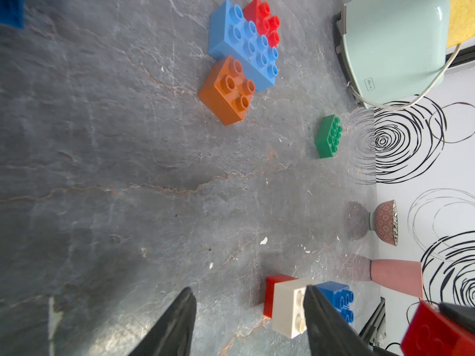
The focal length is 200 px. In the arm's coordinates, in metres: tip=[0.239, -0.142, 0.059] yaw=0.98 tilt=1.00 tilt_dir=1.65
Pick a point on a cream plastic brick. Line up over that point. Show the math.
Cream plastic brick: pixel (289, 322)
Where the gripper would land: (186, 268)
Gap right in the picture ~ 0.067 m
Gap up in the picture ~ -0.046 m
Picture right, in the arm's axes = (cos(yaw), sin(yaw)) = (cos(0.98), sin(0.98)) = (0.557, 0.830)
Picture up, in the arm's axes = (-sin(yaw), cos(yaw)) = (-0.830, 0.557)
Move = gap right * picture right + gap up * picture up = 0.067 * (0.557, 0.830) + (-0.046) * (-0.830, 0.557) = (0.075, 0.030) m
Target = tip + move = (0.239, -0.142) + (0.075, 0.030) = (0.314, -0.112) m
Distance to move = sqrt(0.075**2 + 0.030**2) = 0.081 m
Already lined up (within 0.02 m)? 0.081 >= 0.02, so no
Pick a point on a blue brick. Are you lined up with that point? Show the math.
Blue brick: pixel (236, 40)
Where the gripper would land: (186, 268)
Gap right in the picture ~ 0.024 m
Gap up in the picture ~ 0.150 m
Picture right, in the arm's axes = (cos(yaw), sin(yaw)) = (cos(0.98), sin(0.98)) = (0.557, 0.830)
Picture up, in the arm's axes = (-sin(yaw), cos(yaw)) = (-0.830, 0.557)
Move = gap right * picture right + gap up * picture up = 0.024 * (0.557, 0.830) + 0.150 * (-0.830, 0.557) = (-0.111, 0.103) m
Target = tip + move = (0.239, -0.142) + (-0.111, 0.103) = (0.128, -0.039) m
Distance to move = sqrt((-0.111)**2 + 0.103**2) = 0.151 m
Lined up (within 0.02 m)? 0.151 >= 0.02, so no
